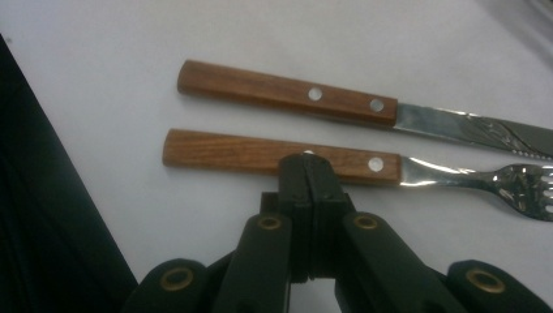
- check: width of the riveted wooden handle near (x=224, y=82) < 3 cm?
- yes
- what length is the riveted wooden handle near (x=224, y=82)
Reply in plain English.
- At full length, the riveted wooden handle near (x=224, y=82) measures close to 9.7 cm.
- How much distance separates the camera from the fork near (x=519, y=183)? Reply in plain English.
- From where the picture was taken, the fork near (x=519, y=183) is about 11.9 cm away.
